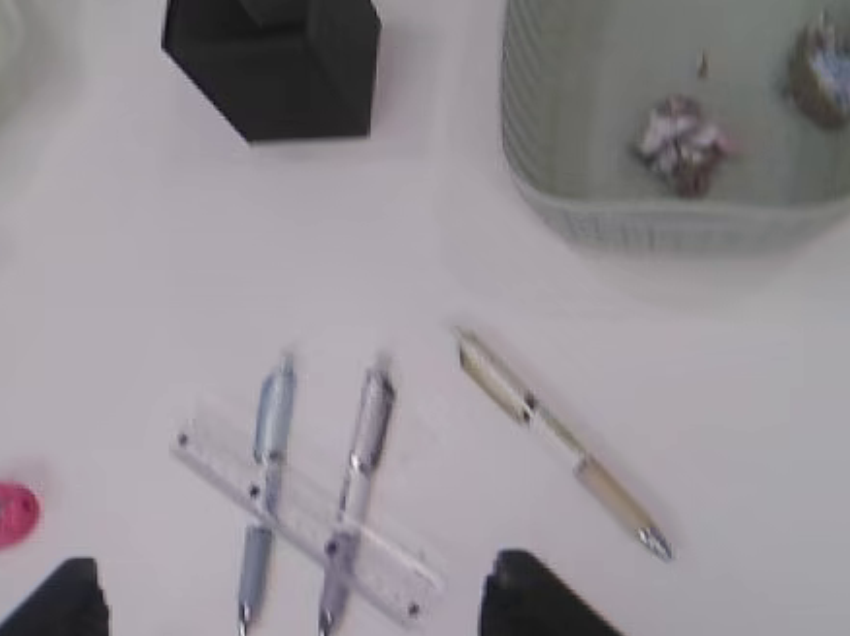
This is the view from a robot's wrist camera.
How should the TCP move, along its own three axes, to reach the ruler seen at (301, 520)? Right 1.2 cm; down 18.7 cm; forward 30.6 cm.
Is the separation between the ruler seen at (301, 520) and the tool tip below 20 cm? Nope.
